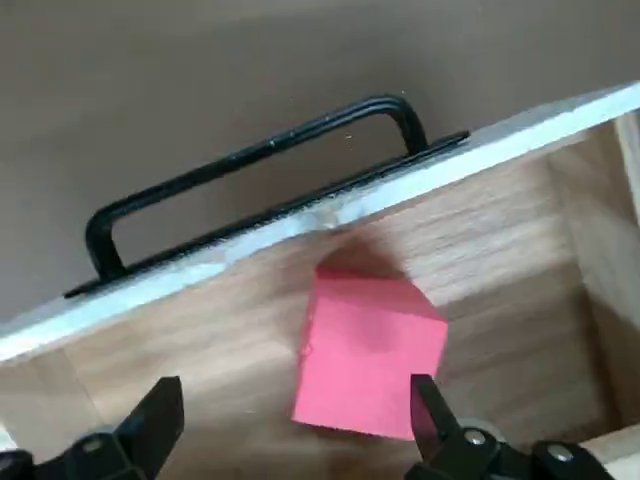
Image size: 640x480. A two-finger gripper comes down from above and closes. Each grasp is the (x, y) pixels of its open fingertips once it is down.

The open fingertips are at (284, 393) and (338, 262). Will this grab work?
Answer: Yes

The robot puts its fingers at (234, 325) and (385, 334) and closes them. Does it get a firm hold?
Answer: No

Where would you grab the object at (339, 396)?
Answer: [[307, 272], [406, 399]]

